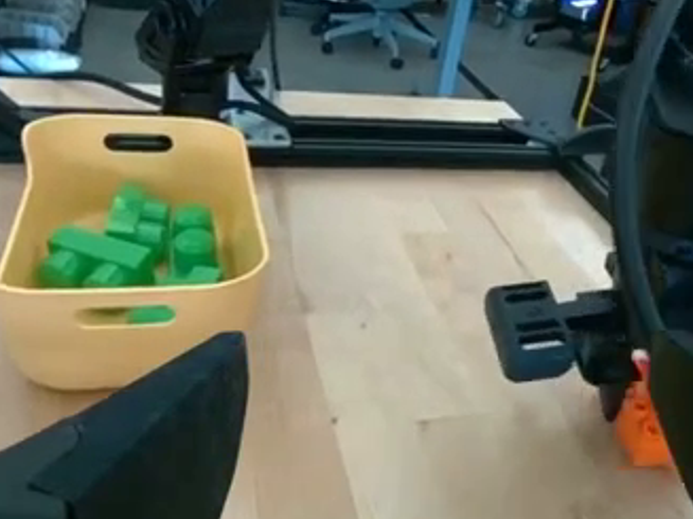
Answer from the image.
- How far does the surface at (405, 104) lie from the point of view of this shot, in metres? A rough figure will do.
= 0.77
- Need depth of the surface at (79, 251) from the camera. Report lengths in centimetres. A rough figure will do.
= 42
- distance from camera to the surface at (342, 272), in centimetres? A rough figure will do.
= 50
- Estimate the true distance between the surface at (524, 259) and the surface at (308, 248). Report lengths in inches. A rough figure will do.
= 7
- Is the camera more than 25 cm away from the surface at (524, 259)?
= yes
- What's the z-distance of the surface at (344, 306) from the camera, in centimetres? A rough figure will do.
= 46
